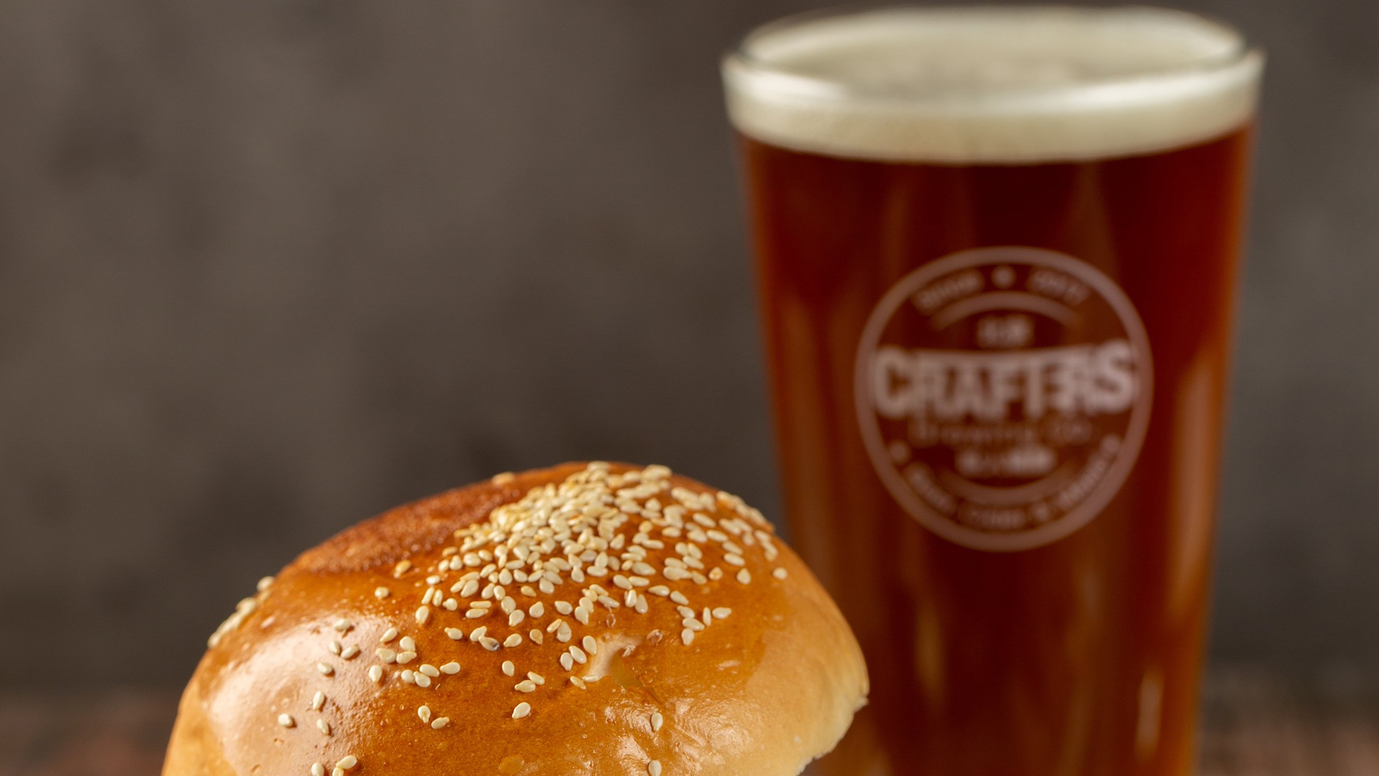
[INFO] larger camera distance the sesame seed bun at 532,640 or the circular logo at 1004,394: The circular logo.
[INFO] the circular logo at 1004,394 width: 5 cm.
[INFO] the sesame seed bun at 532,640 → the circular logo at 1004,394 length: 10 cm.
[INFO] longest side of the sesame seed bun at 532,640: 9 cm.
